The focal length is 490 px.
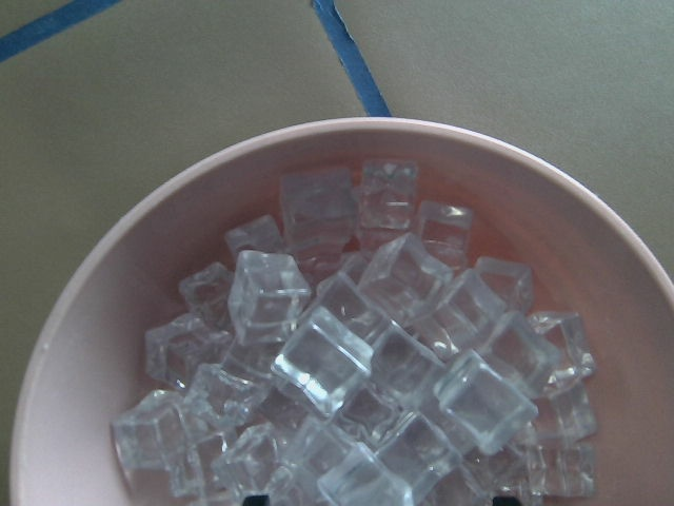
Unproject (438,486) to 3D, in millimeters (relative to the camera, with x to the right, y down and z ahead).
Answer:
(37, 87, 180)

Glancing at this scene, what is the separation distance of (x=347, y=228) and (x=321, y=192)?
17 millimetres

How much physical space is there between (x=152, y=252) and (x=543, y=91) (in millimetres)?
195

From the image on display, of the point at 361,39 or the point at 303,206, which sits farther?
the point at 361,39

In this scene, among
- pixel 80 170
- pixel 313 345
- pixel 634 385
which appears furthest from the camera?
pixel 80 170

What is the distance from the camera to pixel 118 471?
17.5 cm

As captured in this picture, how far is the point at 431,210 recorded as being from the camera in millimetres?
177

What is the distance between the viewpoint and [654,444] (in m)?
0.17

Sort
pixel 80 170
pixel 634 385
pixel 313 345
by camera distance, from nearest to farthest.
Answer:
pixel 313 345 < pixel 634 385 < pixel 80 170

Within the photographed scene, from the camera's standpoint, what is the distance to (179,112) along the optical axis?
23.1 cm

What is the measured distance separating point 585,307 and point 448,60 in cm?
13.1

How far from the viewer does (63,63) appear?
22.8 cm

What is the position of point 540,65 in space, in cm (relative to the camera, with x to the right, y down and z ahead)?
(9.8, -9.0, 23.6)

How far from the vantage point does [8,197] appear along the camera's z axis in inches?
9.01

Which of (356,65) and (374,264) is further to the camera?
(356,65)

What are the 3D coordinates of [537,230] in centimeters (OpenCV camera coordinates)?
(6.8, -0.7, 16.7)

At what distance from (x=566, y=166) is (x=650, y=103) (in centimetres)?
5.2

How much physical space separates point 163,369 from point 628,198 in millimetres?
227

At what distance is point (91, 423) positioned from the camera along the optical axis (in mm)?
162

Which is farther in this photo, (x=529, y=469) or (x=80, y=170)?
(x=80, y=170)

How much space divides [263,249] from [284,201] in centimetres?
2.6

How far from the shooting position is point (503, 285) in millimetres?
190

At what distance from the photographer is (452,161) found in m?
0.15
